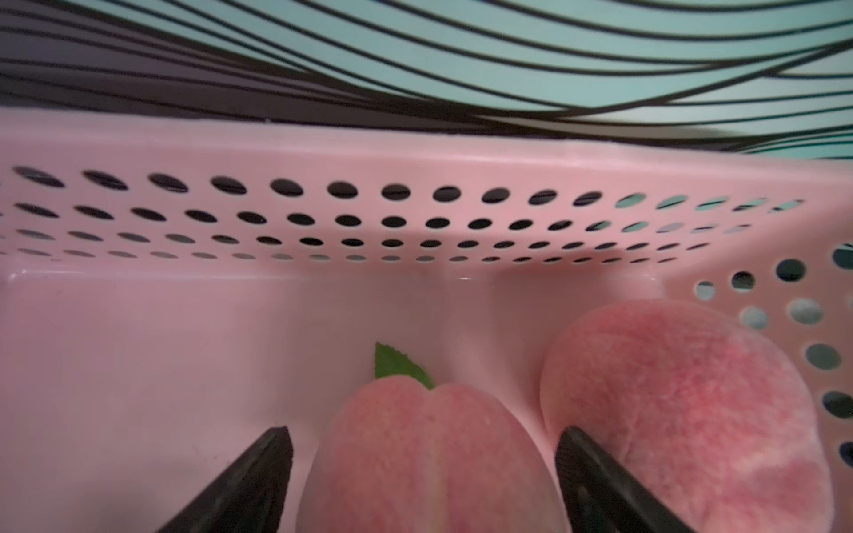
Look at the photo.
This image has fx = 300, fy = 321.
### quick one: in the image, would the pink basket near x=217, y=256 go down or up to get to the peach near x=428, y=459?
Down

### Measured against the peach near x=428, y=459, does the pink basket near x=217, y=256 sit left or right in the frame?
Left

### What depth direction, closer to the camera or farther from it, takes the peach near x=428, y=459 to the pink basket near x=217, y=256?
Farther

